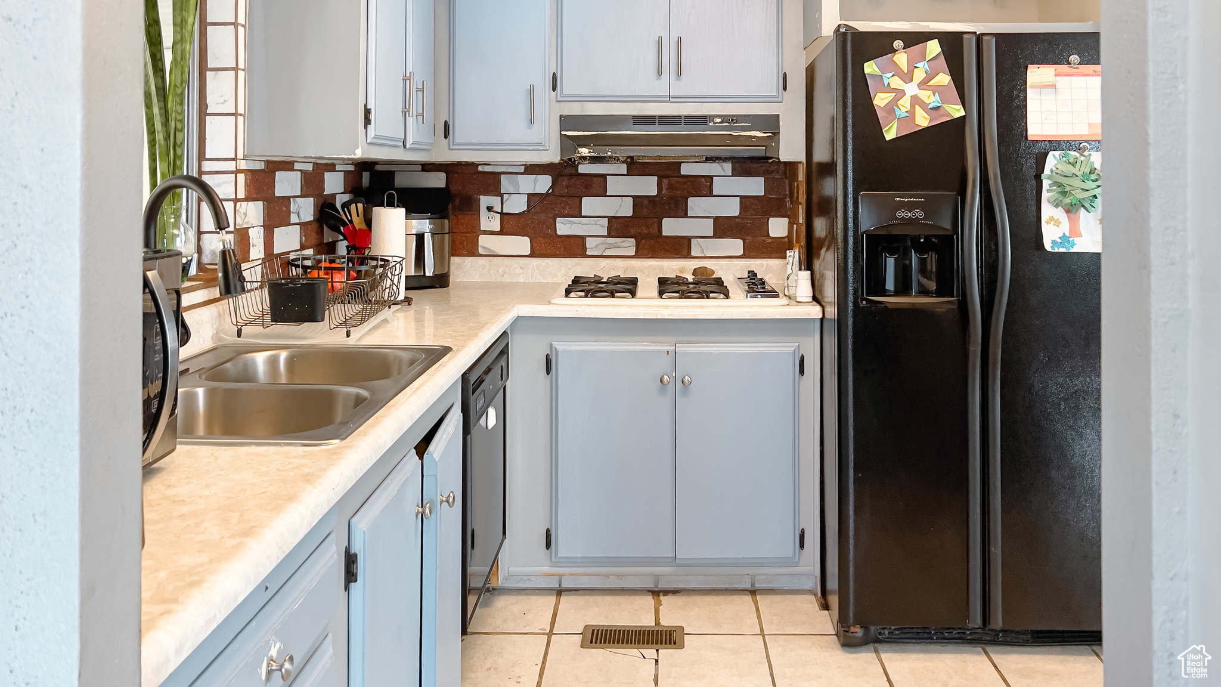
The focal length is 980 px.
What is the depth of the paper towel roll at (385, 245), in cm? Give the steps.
Opposite edges: (398, 206), (396, 299)
Real span ≈ 28.4 cm
Span in the image = √((398 - 396)² + (299 - 206)²) = 93 px
Depth = focal length × real span / span in the image = 980 × 28.4 / 93 = 299.3 cm
